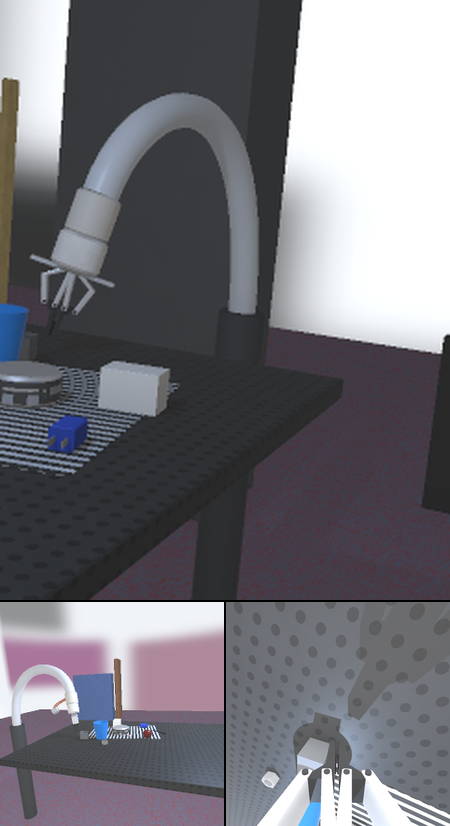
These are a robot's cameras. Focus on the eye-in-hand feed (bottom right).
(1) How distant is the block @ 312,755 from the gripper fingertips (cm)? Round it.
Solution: 3
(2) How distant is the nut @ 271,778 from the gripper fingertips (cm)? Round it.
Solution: 17
